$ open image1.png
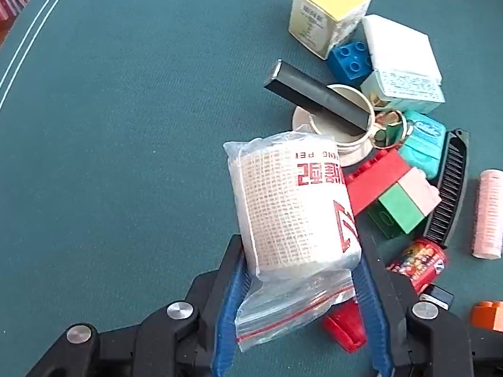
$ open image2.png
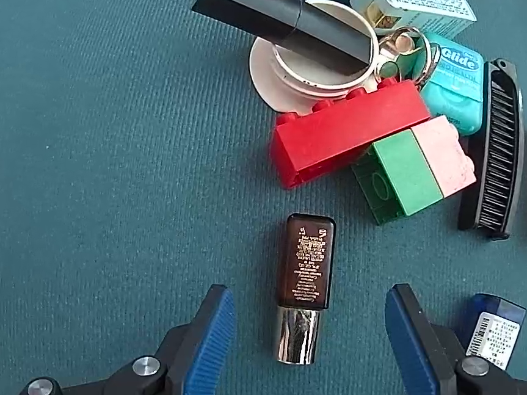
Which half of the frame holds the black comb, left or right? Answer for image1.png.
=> right
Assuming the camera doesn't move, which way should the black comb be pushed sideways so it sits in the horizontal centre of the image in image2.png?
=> left
